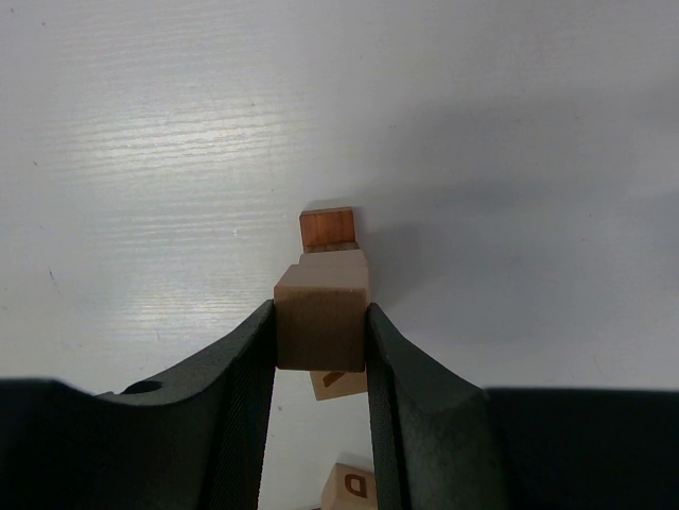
If the camera's near clipping plane were pushed steadily outward, which of the lettered block @ (350, 489) or the tan cube @ (321, 302) would get clipped first? Answer: The tan cube.
Turn the image a quarter turn anticlockwise: which of the lettered block @ (350, 489) or the tan cube @ (321, 302) is then nearer the left-hand edge? Answer: The tan cube.
